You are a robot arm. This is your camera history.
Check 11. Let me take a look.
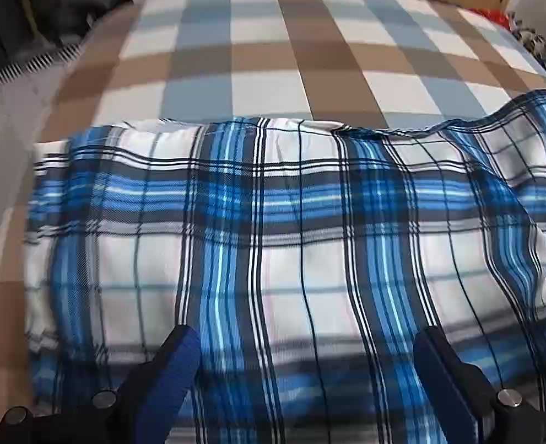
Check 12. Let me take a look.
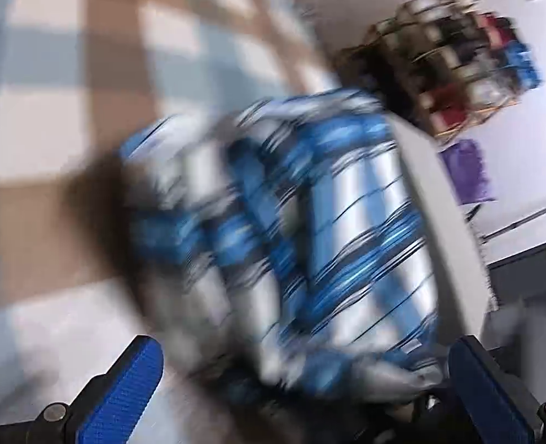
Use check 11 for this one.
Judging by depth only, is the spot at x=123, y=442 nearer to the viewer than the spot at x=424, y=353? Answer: Yes.
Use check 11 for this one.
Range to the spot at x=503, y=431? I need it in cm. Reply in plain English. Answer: Estimated at 5.1 centimeters.
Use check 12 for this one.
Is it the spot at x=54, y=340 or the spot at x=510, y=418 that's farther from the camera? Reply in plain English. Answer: The spot at x=54, y=340 is the farther one.
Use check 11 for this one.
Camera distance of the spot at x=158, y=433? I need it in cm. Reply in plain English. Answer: Close to 7.2 centimeters.
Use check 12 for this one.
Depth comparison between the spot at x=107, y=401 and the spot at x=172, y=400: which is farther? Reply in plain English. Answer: That would be the spot at x=172, y=400.
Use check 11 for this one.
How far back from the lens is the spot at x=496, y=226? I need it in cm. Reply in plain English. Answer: 18.6 centimeters, roughly.
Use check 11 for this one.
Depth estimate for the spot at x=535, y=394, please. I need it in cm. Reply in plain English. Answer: It's about 11.8 centimeters away.
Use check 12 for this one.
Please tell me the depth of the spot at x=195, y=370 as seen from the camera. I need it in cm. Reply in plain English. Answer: Maybe 18.2 centimeters.
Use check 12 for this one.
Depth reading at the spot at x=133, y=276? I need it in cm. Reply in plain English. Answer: It's about 17.3 centimeters away.
